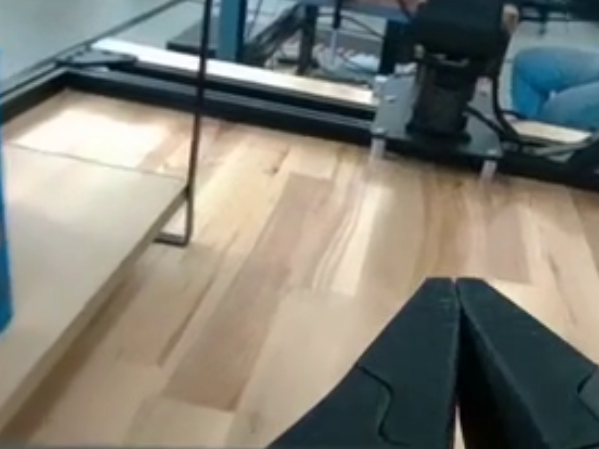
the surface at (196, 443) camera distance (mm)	337
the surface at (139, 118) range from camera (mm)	675
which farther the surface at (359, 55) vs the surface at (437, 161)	surface at (359, 55)
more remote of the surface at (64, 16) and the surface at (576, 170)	surface at (64, 16)
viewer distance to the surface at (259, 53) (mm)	2134
